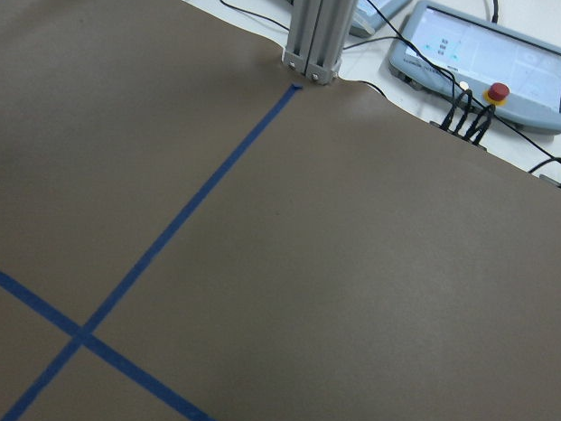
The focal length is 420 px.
depth at the aluminium post at 319,36 = 465 mm
depth offset the surface at 485,45 relative to the surface at 380,367 = 378 mm
the surface at 452,200 depth estimate = 449 mm
estimated depth of the surface at 327,359 = 348 mm
the surface at 460,173 depth (from camera) = 470 mm
range to the surface at 452,406 = 341 mm
